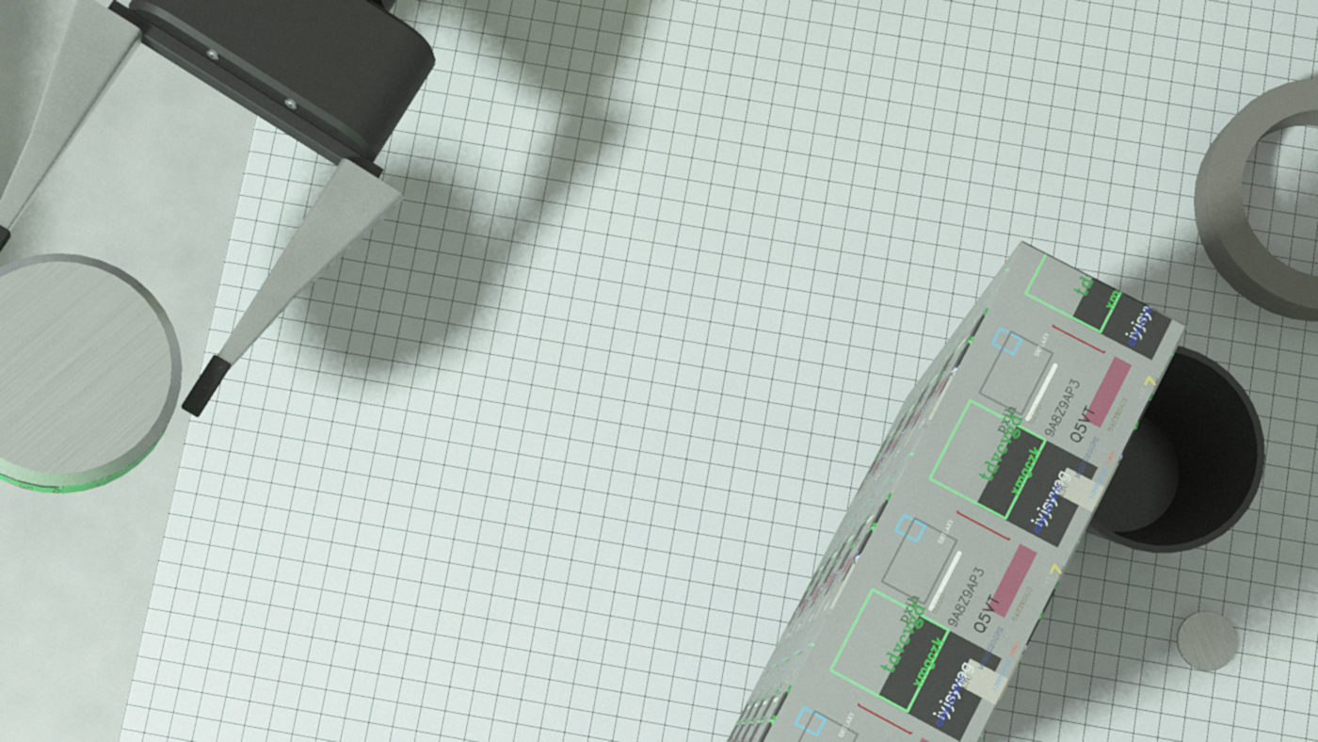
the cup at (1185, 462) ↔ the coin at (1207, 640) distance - 8 centimetres
